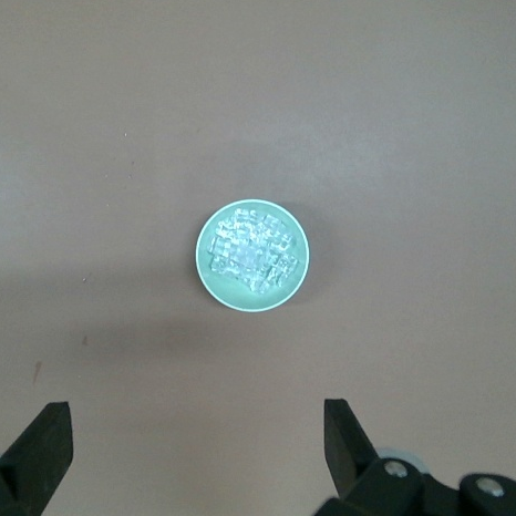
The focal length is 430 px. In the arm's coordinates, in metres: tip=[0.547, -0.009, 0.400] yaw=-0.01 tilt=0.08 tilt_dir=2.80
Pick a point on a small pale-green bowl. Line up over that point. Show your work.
Small pale-green bowl: pixel (229, 291)
Going straight down, the gripper lands at: (238, 272)
Error right in the image: about -0.012 m
Error up in the image: about -0.024 m
Image right, in the arm's axes = (cos(yaw), sin(yaw)) = (cos(-0.01), sin(-0.01)) = (1.000, -0.010)
Image up, in the arm's axes = (-sin(yaw), cos(yaw)) = (0.010, 1.000)
Move = error right * image right + error up * image up = -0.012 * (1.000, -0.010) + (-0.024) * (0.010, 1.000) = (-0.012, -0.024) m
Goal = tip + move = (0.547, -0.009) + (-0.012, -0.024) = (0.535, -0.033) m
Length of the move = sqrt((-0.012)^2 + (-0.024)^2) = 0.027 m
Lined up to begin with (within 0.02 m)? 0.027 >= 0.02, so no
